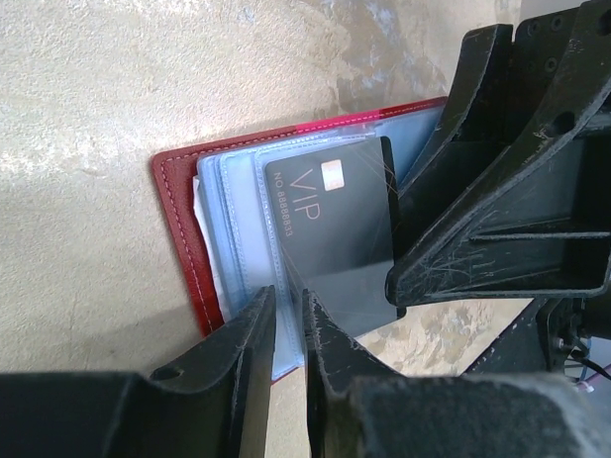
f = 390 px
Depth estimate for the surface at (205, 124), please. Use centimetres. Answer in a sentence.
The distance between the lens and the surface at (205, 124) is 14.4 centimetres.
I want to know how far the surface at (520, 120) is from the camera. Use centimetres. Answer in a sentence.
Seen from the camera, the surface at (520, 120) lies at a depth of 16.6 centimetres.
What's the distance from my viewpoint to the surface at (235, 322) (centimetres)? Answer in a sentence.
The camera sees the surface at (235, 322) at a depth of 10.6 centimetres.
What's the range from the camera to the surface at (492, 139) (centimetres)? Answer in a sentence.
The surface at (492, 139) lies at roughly 17.1 centimetres from the camera.
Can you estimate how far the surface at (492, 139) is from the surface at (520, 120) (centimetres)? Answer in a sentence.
The real-world distance between the surface at (520, 120) and the surface at (492, 139) is approximately 1.3 centimetres.
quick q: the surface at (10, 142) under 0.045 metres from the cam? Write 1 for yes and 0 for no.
0
